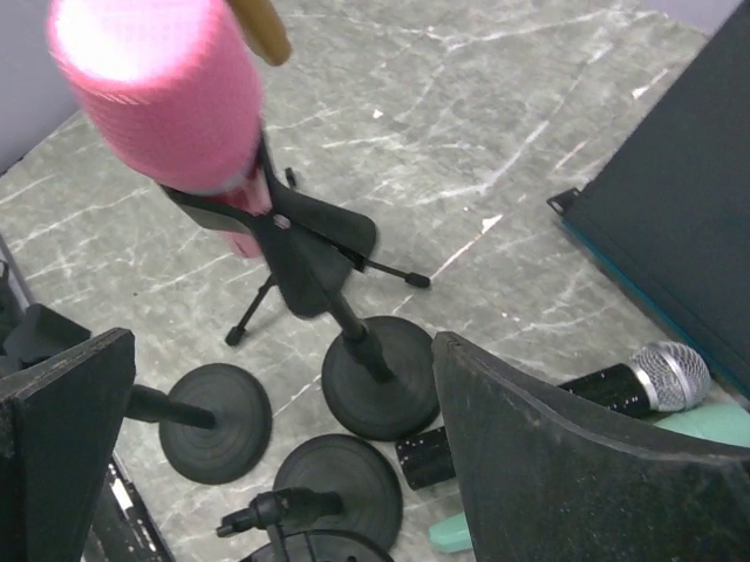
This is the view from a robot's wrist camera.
Query: Along the line the hand is pointing, how far ahead of the fingertips does the gold microphone lie?
A) 420 millimetres
B) 611 millimetres
C) 288 millimetres
Result: C
Query: I'm aiming for the gold microphone: left or right from here?
A) left
B) right
Result: A
